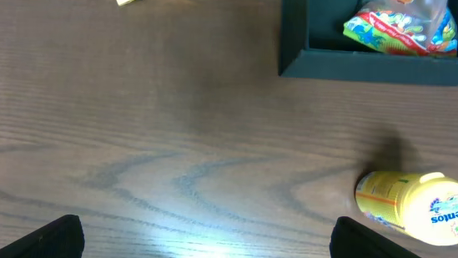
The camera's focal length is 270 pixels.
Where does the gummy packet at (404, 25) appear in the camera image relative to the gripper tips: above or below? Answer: above
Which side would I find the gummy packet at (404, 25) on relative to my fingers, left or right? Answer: right
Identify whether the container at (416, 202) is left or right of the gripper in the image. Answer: right
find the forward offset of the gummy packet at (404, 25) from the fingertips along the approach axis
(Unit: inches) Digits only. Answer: 8.5
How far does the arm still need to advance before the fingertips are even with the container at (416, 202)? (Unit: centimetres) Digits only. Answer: 9.8
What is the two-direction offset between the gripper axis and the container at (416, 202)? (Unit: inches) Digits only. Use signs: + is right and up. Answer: [6.7, -2.8]
